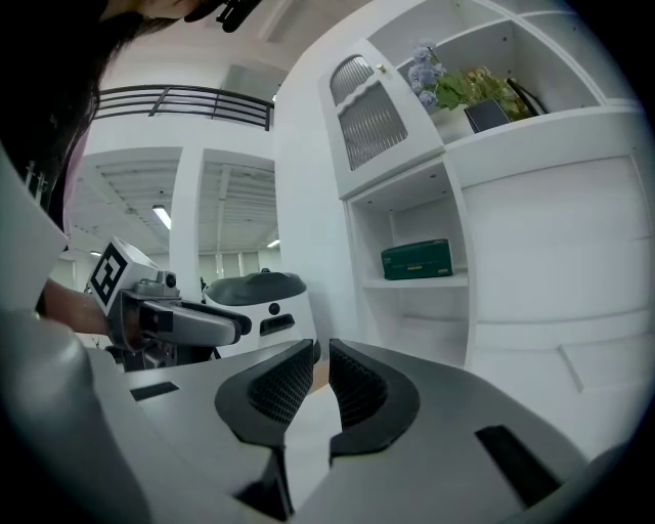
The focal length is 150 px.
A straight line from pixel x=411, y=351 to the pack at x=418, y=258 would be 32.4 cm long.
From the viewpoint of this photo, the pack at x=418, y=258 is 31.4 cm away.
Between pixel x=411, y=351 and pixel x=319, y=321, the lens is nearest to pixel x=411, y=351.
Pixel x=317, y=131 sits 91.0 cm from the camera.
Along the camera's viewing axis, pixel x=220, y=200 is 224.8 cm out.
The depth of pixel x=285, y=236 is 141.8 cm.
